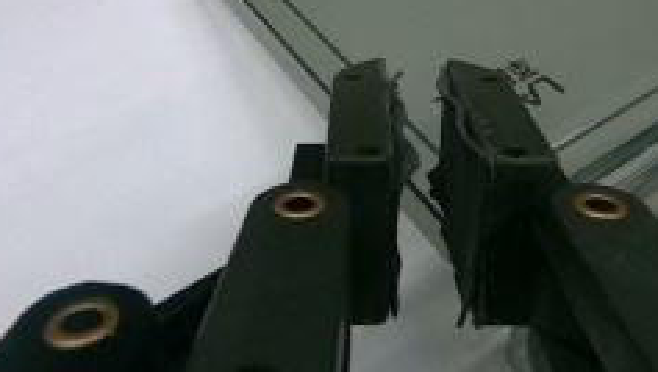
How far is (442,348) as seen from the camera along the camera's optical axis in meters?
0.120

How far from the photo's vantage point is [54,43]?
0.178 meters

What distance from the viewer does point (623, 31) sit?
15.3 centimetres

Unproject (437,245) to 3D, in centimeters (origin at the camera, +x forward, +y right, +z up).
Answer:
(12.3, 2.2, -1.2)

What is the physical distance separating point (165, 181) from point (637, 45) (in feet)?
0.409

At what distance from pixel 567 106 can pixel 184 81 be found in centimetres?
10.0

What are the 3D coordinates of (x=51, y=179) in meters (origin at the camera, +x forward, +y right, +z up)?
(0.151, -0.067, 0.002)

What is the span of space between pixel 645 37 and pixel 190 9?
0.427 ft

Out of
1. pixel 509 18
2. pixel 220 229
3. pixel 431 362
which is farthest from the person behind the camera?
pixel 509 18

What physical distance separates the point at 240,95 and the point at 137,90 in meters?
0.029

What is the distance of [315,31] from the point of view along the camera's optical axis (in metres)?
0.161

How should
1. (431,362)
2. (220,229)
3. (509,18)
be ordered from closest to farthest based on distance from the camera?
(431,362), (220,229), (509,18)

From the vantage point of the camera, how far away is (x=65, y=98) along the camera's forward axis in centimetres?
16.6

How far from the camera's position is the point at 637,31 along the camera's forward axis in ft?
0.501

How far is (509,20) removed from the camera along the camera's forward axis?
0.526 feet

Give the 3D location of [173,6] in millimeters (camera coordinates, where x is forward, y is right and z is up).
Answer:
(183, -47, 54)

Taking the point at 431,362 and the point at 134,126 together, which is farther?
the point at 134,126

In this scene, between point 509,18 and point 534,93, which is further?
point 509,18

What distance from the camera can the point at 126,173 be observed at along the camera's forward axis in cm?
15.0

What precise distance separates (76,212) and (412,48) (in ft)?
0.301

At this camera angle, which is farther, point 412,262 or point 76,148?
point 76,148

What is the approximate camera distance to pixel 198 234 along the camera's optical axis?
0.139 metres

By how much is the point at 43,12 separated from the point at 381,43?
0.106 meters
